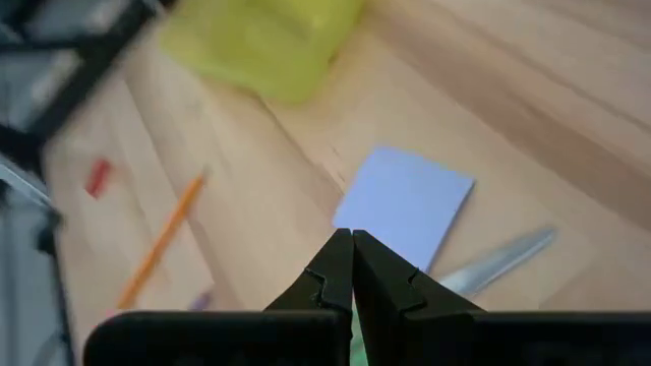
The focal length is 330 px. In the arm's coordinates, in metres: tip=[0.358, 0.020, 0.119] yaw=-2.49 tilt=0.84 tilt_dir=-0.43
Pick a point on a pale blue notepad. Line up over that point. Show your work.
Pale blue notepad: at (408, 203)
Where the gripper would land: (429, 274)
Offset right in the image ~ -0.009 m
Offset up in the image ~ 0.048 m
Image right, in the arm's axes = (cos(yaw), sin(yaw)) = (cos(-2.49), sin(-2.49)) = (-0.795, -0.606)
Image up, in the arm's axes = (-sin(yaw), cos(yaw)) = (0.606, -0.795)
Move = offset right * image right + offset up * image up = -0.009 * (-0.795, -0.606) + 0.048 * (0.606, -0.795) = (0.036, -0.033) m
New position = tip + move = (0.358, 0.020) + (0.036, -0.033) = (0.394, -0.013) m
Distance to move = sqrt(0.036**2 + (-0.033)**2) = 0.049 m
Lined up before the move (within 0.02 m)? 0.049 >= 0.02, so no
